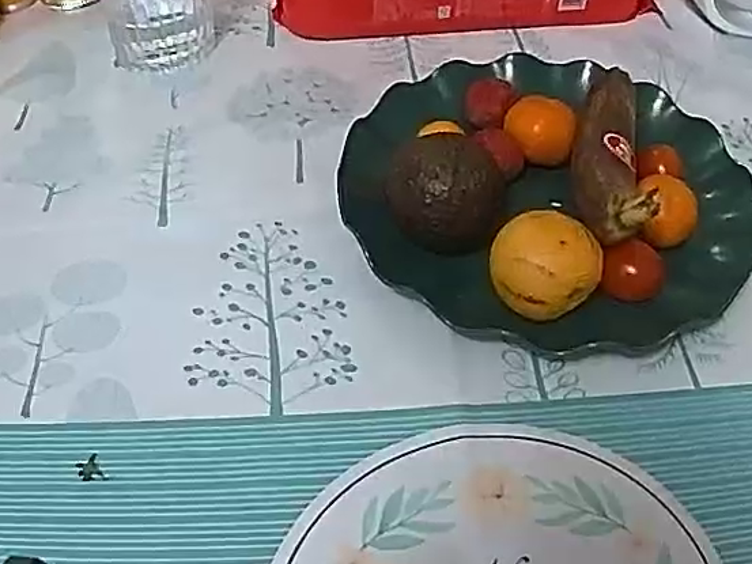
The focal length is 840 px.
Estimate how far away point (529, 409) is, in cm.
39.5
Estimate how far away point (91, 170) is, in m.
0.50
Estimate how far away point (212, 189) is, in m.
0.49
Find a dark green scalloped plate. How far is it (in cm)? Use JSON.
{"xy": [707, 271], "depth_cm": 42.9}
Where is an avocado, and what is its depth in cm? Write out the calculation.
Position in the image: (443, 178)
Edge pixels: (384, 193), (505, 193)
Span in the image = 505 − 384 = 121 px
Actual span ≈ 6.2 cm
Distance = focal length × actual span / span in the image = 840 × 6.2 / 121 = 43.0 cm
